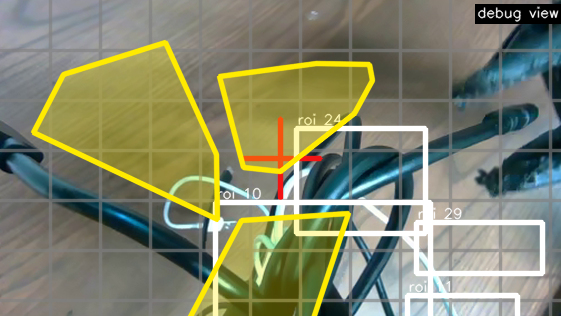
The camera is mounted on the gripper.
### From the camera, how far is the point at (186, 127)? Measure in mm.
383

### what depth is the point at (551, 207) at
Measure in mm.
404

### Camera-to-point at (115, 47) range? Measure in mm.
407

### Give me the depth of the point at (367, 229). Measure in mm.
366

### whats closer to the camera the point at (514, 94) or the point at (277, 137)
point at (277, 137)

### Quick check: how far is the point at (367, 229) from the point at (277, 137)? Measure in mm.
136

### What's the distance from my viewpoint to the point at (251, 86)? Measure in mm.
411

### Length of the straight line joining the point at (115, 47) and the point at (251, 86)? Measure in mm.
154

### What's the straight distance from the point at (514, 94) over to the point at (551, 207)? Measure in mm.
150

